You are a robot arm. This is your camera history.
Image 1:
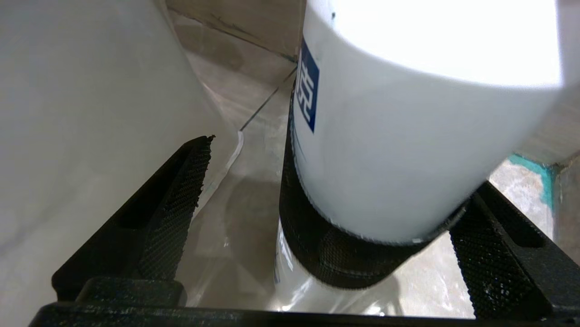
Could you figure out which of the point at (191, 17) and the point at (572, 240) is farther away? the point at (191, 17)
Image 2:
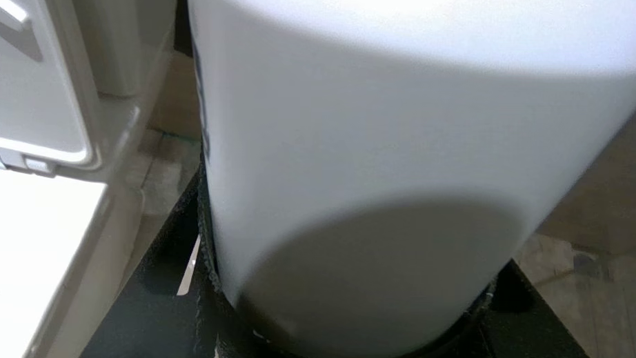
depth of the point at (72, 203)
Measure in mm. ~402 millimetres
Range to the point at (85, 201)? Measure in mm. ~407 millimetres
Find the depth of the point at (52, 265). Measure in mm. ~373 millimetres
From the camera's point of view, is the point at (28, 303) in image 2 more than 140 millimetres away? yes
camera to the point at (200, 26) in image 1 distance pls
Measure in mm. ~480 millimetres
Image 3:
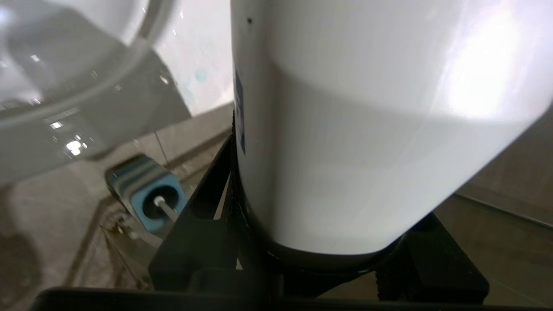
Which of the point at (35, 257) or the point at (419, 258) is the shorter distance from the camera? the point at (419, 258)
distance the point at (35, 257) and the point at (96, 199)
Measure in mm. ~157 millimetres
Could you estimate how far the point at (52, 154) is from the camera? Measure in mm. ~237 millimetres
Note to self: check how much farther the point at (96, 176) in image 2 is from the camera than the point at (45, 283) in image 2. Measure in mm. ~55 millimetres
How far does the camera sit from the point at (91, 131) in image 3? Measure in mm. ~255 millimetres
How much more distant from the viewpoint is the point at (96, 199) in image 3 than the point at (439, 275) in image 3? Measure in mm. ~554 millimetres
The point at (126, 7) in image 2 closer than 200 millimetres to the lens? no
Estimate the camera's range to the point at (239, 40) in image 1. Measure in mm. ~461 millimetres
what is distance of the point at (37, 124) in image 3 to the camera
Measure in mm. ~229 millimetres
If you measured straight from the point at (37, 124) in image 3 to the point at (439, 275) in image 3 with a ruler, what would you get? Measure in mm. ~295 millimetres
